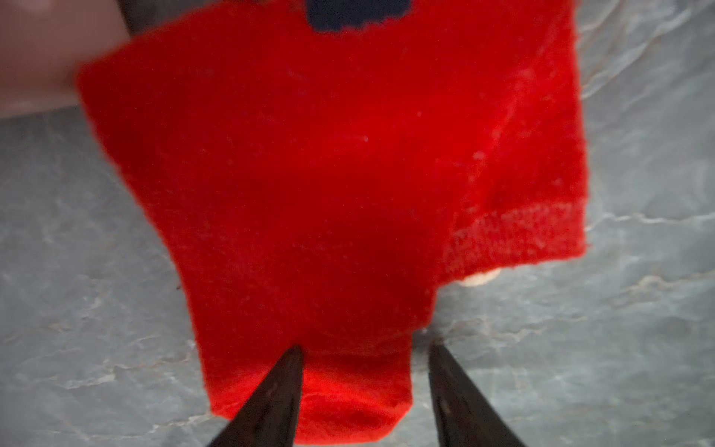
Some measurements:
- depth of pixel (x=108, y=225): 8.3 cm
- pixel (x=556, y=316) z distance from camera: 8.4 cm
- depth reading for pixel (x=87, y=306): 9.9 cm
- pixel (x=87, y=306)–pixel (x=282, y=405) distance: 9.1 cm
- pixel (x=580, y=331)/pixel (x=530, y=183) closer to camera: pixel (x=530, y=183)
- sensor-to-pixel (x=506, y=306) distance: 8.4 cm
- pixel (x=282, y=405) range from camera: 7.4 cm
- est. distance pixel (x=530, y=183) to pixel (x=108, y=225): 12.8 cm
